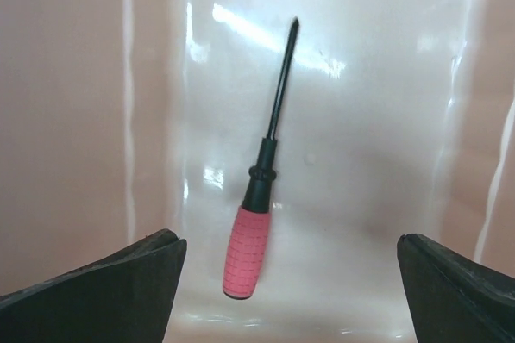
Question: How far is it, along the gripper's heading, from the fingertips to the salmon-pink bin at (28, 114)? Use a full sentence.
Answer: The remaining forward travel before the fingers are even with the salmon-pink bin at (28, 114) is 1.3 cm.

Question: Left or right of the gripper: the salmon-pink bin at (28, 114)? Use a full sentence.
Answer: To grasp the salmon-pink bin at (28, 114), the jaws have to slide left.

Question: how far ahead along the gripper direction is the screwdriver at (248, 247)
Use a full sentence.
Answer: Only counting the approach direction, the screwdriver at (248, 247) is forward of the fingertip plane by 3.2 cm.

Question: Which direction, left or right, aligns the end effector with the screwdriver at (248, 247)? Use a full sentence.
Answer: The lateral correction needed for the screwdriver at (248, 247) is to the left.

